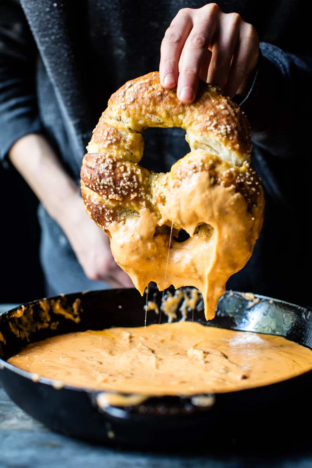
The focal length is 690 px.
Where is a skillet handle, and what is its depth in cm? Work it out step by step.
Position in the image: (150, 404)
Opposite edges: (97, 404), (214, 404)
Size in pixels = 214 − 97 = 117 px
Real size ≈ 8.9 cm
Distance from the camera = focal length × real size / size in pixels = 690 × 8.9 / 117 = 52.5 cm
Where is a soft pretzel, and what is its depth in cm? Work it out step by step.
Position in the image: (176, 194)
Opposite edges: (139, 77), (214, 315)
Size in pixels = √((214 − 139)² + (315 − 77)²) = 250 px
Real size ≈ 22.4 cm
Distance from the camera = focal length × real size / size in pixels = 690 × 22.4 / 250 = 61.8 cm
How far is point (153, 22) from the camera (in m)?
0.84
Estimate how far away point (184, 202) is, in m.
0.59
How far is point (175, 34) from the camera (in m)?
0.61
